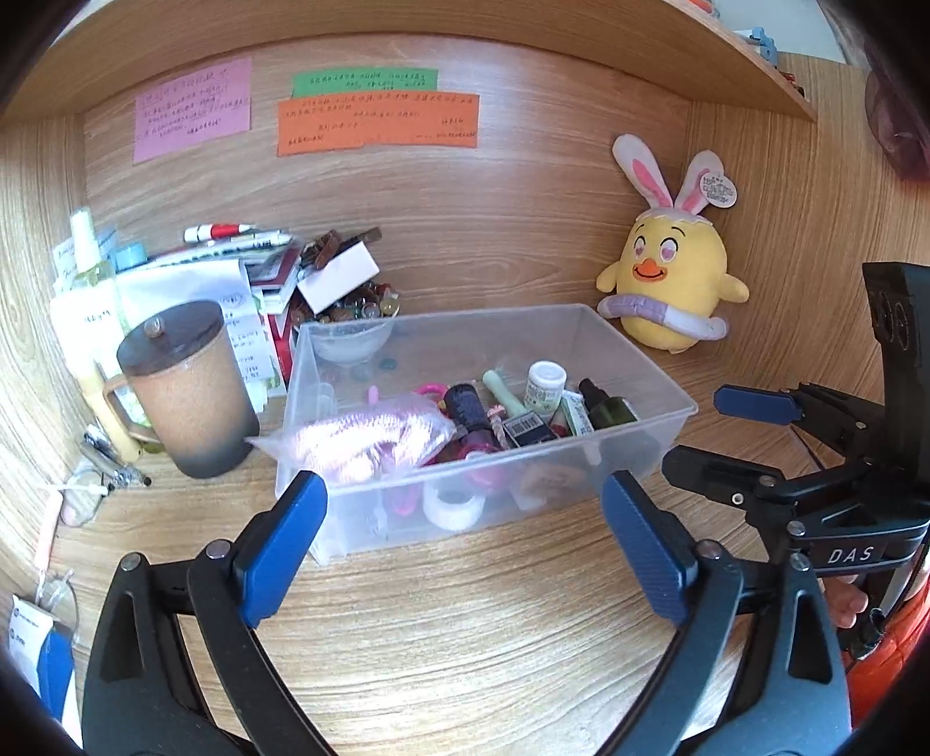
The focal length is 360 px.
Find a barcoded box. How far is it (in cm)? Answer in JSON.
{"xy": [528, 431], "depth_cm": 24.6}
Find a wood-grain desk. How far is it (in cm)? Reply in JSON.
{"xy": [465, 627], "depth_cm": 16.0}
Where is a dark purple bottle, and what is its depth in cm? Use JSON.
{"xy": [465, 407], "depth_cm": 25.5}
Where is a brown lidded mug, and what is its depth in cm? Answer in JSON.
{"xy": [186, 391], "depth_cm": 17.6}
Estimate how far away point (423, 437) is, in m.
0.147
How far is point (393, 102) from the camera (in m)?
0.275
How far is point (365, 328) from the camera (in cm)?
27.4
